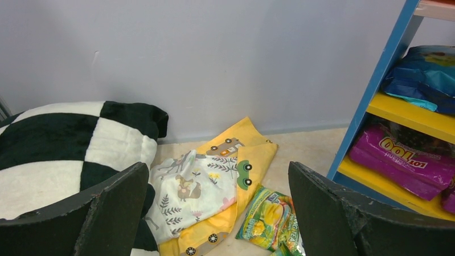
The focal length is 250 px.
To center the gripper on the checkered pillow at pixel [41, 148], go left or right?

Left

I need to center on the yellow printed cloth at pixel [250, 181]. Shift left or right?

Right

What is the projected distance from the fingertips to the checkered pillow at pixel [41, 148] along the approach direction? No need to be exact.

15 centimeters

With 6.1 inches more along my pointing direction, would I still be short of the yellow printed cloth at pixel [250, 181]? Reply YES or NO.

YES

